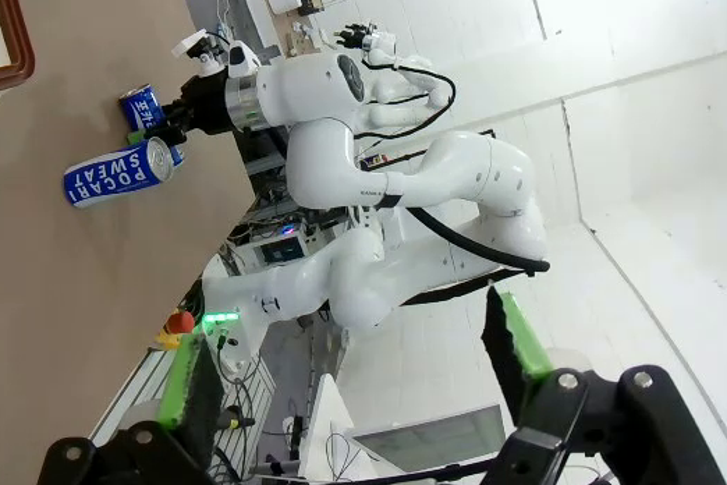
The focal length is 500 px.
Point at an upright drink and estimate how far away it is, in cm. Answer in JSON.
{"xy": [117, 174], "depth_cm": 53.6}
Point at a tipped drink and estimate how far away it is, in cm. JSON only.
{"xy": [141, 106], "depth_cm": 71.7}
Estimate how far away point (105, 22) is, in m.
0.717
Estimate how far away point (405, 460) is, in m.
1.145
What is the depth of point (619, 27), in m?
3.664
